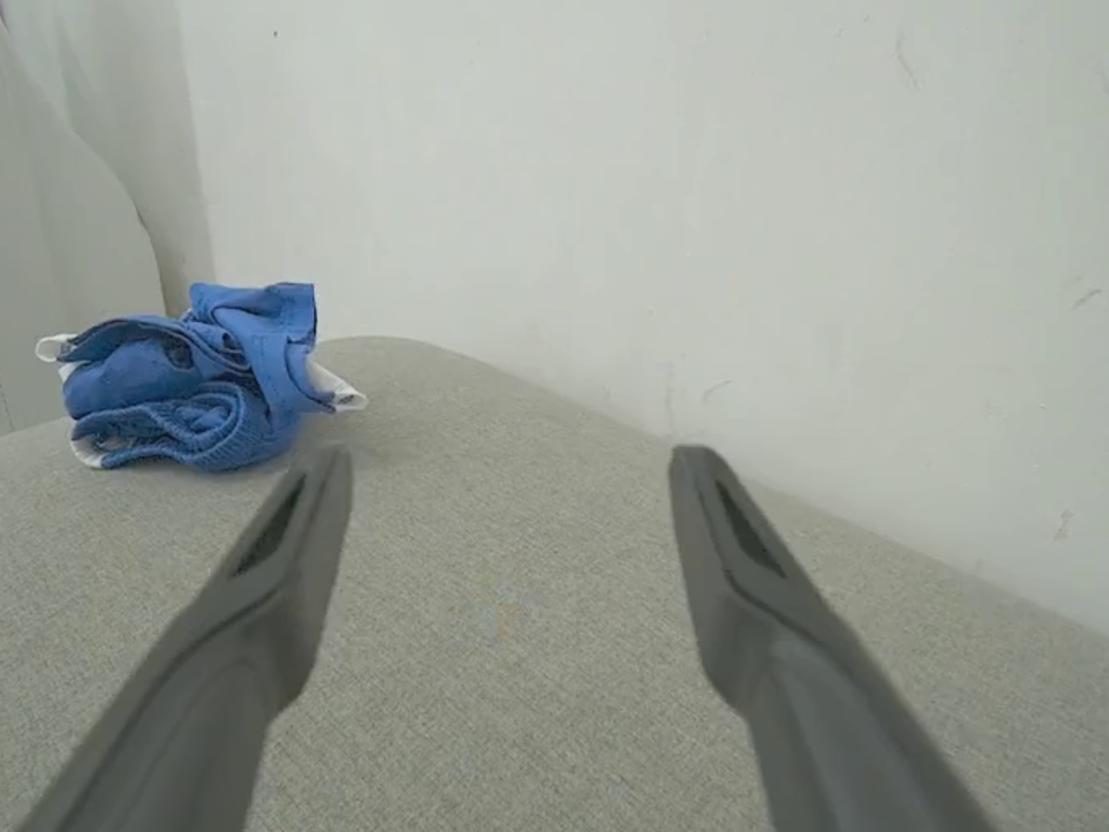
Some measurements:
<question>How wide does the blue cloth measure? Answer in a sentence.</question>
<answer>The physical width of the blue cloth comes out to 8.3 centimeters.</answer>
<question>what depth is the blue cloth at
Answer in a sentence.</question>
<answer>The distance between the camera and the blue cloth comes out to 43.5 centimeters.</answer>
